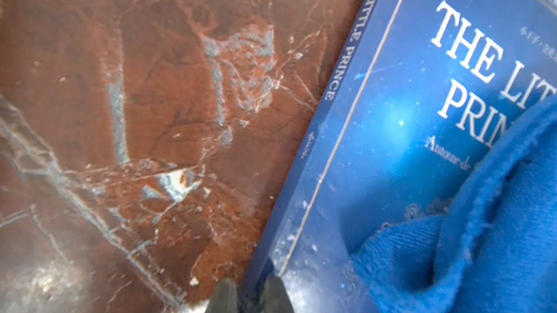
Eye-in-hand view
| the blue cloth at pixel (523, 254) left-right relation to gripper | right |
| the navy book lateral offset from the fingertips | right 97 millimeters |
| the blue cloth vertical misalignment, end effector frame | up 7 millimeters |
